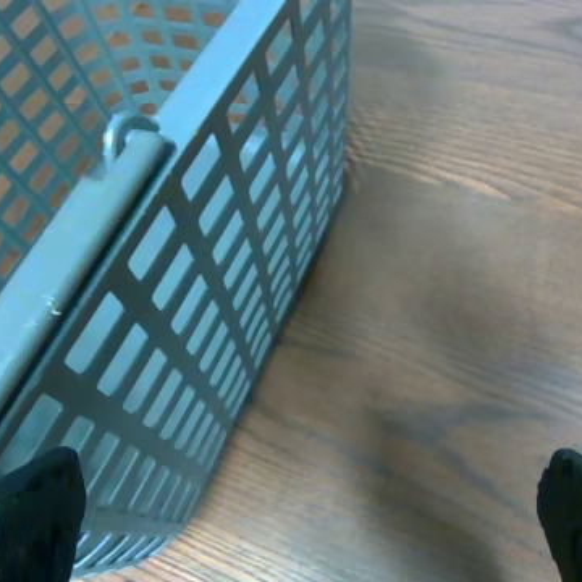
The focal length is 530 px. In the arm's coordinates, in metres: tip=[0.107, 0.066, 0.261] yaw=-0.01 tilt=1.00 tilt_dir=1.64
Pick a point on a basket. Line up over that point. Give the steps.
Basket: pixel (54, 243)
Going straight down, the gripper lands at: (355, 569)
Error right in the picture ≈ -0.061 m
Error up in the picture ≈ 0.053 m
Picture right, in the arm's axes = (cos(yaw), sin(yaw)) = (cos(-0.01), sin(-0.01)) = (1.000, -0.010)
Picture up, in the arm's axes = (-sin(yaw), cos(yaw)) = (0.010, 1.000)
Move = error right × picture right + error up × picture up = -0.061 × (1.000, -0.010) + 0.053 × (0.010, 1.000) = (-0.060, 0.054) m
New position = tip + move = (0.107, 0.066) + (-0.060, 0.054) = (0.047, 0.120) m
Length of the move = √((-0.060)² + 0.054²) = 0.081 m
Lined up already (within 0.02 m)? 0.081 ≥ 0.02, so no
